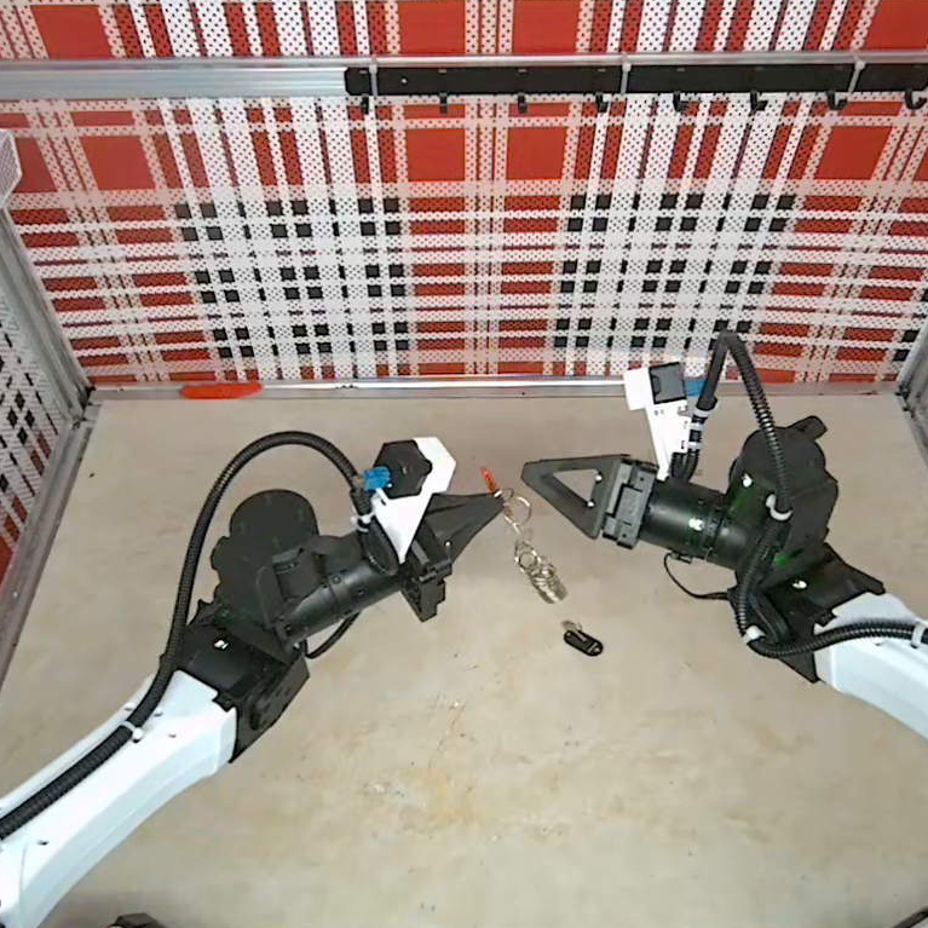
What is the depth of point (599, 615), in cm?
102.5
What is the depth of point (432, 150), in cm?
101.8
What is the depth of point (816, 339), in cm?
123.5
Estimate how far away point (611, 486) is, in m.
0.670
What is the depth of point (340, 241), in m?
1.123
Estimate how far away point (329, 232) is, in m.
1.112
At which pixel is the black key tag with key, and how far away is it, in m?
(576, 635), 0.989 m
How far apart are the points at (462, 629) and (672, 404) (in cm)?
42.1
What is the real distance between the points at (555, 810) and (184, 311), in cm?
79.3
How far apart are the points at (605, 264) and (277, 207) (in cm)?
42.3
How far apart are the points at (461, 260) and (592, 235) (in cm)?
16.9
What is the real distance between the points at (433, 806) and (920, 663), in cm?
50.0
